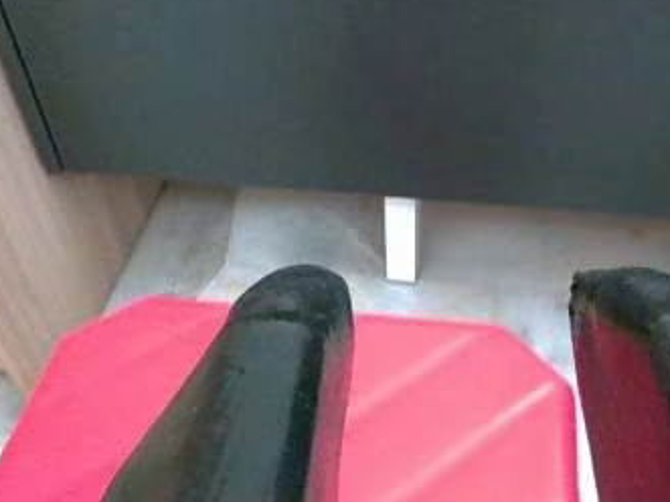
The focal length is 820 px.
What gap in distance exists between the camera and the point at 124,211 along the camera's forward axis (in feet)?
3.56

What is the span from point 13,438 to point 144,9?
18.46 inches

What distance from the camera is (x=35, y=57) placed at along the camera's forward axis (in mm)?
803

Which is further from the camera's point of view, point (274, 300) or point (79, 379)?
point (79, 379)

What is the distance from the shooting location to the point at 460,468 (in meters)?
0.35

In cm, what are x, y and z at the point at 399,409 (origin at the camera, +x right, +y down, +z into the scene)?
(3.0, 7.6, 38.0)

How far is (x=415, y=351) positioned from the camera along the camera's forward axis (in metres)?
0.41

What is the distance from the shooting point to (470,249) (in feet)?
3.58

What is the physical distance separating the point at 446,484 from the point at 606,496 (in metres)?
0.27

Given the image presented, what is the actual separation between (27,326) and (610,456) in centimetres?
87.0

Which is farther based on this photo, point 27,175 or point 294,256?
point 294,256

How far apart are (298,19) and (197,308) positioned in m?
0.37

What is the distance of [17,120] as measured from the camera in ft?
2.77

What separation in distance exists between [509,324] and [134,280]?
48.5 centimetres

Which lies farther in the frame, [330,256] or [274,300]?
[330,256]

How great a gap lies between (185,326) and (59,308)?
21.89 inches

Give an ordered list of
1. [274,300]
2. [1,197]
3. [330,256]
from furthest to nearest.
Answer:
[330,256] → [1,197] → [274,300]

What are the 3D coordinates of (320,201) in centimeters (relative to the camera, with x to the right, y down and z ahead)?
(-2.0, -6.9, 118.2)

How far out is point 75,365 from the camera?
1.366 feet

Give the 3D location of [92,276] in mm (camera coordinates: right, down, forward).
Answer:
(-290, 32, 1006)

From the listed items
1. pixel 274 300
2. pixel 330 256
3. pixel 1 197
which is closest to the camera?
pixel 274 300

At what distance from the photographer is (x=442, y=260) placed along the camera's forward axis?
1.08 m

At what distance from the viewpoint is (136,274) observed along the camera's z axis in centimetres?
109.2
